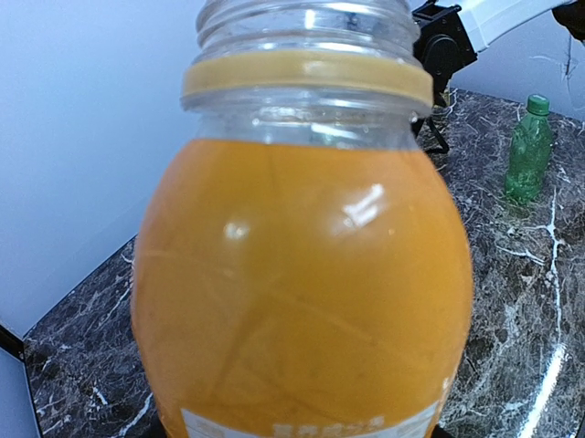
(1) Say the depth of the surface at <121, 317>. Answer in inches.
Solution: 16.3 inches
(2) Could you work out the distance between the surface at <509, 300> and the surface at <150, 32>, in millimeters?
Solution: 684 millimeters
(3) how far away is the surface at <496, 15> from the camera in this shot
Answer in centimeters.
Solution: 20.9 centimeters
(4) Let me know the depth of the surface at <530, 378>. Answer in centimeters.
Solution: 21.5 centimeters
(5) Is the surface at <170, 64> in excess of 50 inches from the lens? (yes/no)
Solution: no
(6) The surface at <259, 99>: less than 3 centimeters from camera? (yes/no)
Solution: no
